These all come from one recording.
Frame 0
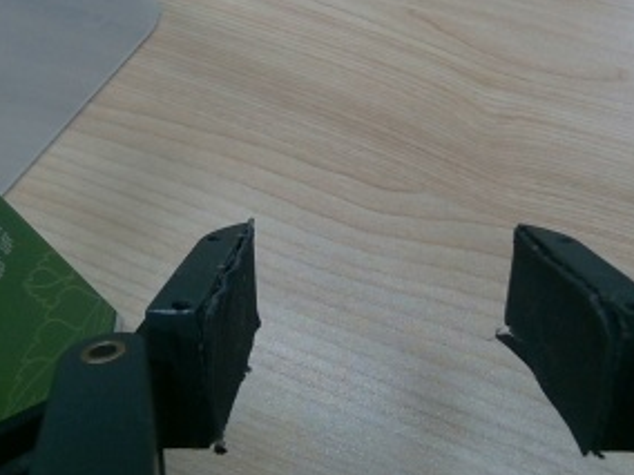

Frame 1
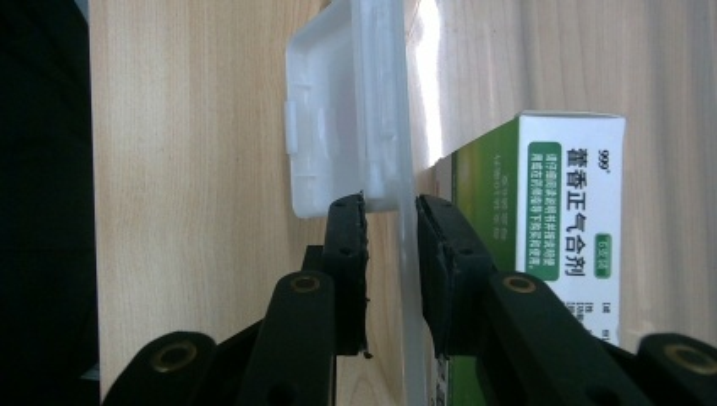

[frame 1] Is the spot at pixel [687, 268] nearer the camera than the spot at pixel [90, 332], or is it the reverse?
spot at pixel [687, 268]
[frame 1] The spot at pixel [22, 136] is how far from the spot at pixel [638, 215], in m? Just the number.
0.368
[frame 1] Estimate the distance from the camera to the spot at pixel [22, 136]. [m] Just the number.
0.234
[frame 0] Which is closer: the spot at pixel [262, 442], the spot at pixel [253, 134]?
spot at pixel [262, 442]
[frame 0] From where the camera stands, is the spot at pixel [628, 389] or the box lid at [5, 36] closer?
spot at pixel [628, 389]
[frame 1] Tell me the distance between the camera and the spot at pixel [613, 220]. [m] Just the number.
0.096
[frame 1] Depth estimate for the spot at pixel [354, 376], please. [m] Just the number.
0.186
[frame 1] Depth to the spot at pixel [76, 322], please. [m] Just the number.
0.256
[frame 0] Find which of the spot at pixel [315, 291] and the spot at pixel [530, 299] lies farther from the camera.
spot at pixel [315, 291]
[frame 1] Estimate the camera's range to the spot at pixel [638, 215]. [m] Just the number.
0.192
